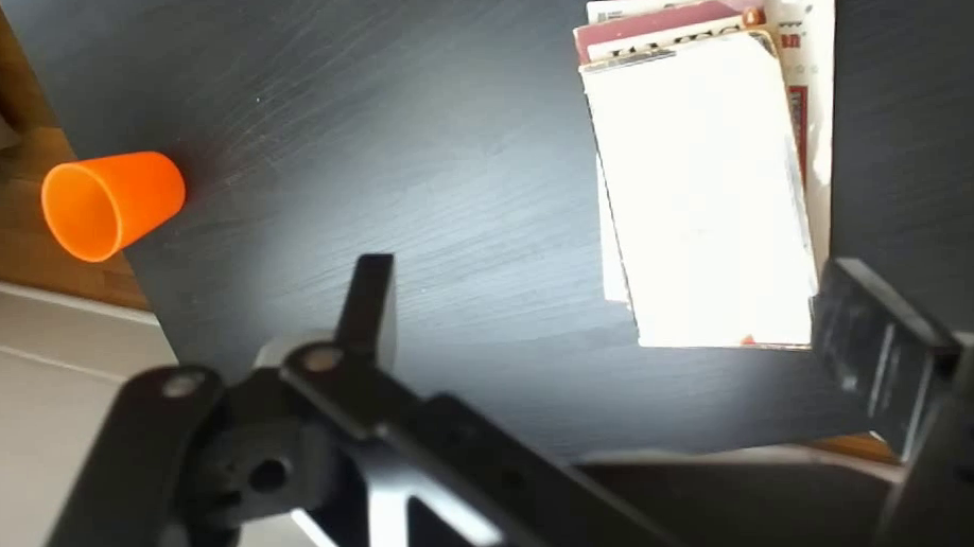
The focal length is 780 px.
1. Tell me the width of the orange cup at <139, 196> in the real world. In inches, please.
Probably around 2.9 inches.
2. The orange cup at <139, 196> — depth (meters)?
It's roughly 0.591 meters from the lens.
